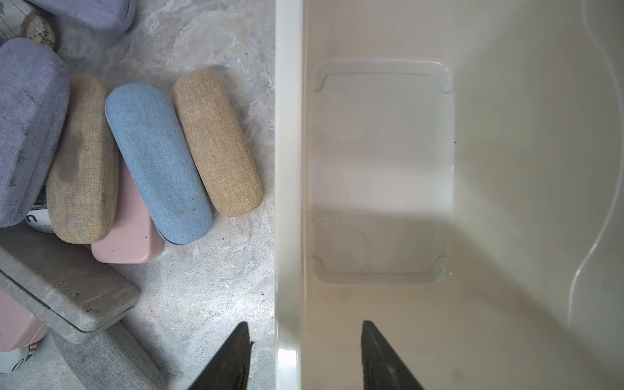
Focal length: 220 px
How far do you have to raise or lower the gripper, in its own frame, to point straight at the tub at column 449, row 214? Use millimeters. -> down: 47
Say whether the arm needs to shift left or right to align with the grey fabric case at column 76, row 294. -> left
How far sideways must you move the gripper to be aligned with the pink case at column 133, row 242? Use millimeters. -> left: 196
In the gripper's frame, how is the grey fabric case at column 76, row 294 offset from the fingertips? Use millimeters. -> left: 230, down: 85 and forward: 97
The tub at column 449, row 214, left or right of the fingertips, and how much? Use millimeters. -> right: 190
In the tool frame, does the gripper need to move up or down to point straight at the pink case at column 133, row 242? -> down
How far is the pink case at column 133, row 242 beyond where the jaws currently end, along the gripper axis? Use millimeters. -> 144
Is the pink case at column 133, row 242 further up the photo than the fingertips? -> yes
